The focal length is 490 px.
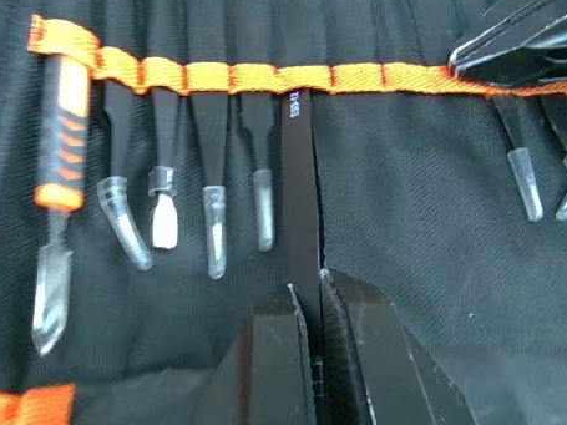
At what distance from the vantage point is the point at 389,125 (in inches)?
6.07

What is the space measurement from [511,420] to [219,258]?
0.081 meters

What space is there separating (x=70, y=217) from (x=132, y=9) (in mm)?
72

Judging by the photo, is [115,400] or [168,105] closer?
[115,400]

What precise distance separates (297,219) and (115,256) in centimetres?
4.8

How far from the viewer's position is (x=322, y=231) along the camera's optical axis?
115 mm

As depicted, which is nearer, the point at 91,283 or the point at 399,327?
the point at 399,327

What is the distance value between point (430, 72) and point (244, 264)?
0.295 feet

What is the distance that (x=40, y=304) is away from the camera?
0.373ft

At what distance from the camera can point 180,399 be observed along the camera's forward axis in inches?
4.31

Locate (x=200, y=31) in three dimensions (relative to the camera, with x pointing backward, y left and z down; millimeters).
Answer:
(-155, 26, -56)

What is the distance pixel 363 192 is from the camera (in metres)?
0.143

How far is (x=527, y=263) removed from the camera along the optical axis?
14.0 cm

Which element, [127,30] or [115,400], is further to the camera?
[127,30]

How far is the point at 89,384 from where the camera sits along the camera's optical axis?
110 mm

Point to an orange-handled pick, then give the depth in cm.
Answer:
(59,201), 11.8 cm

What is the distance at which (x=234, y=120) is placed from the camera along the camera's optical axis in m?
0.147

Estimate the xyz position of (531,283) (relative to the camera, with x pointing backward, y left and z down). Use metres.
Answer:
(-0.137, -0.069, 0.020)
